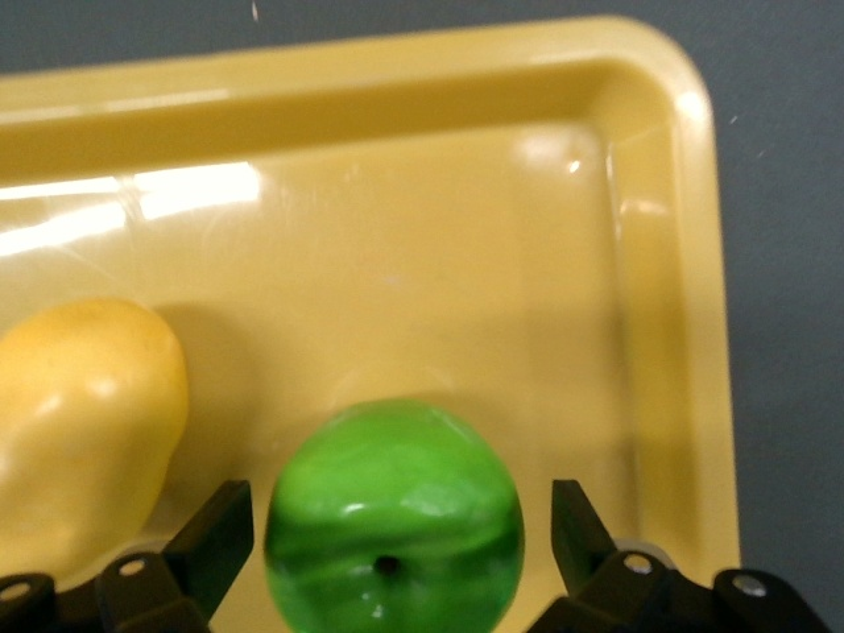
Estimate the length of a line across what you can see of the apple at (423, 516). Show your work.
True size ≈ 7.0 cm
Edges: (268, 516), (521, 516)
Size in the image = 521 − 268 = 253 px
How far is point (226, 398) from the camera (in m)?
0.19
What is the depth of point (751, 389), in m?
0.21
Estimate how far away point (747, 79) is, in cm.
19.4
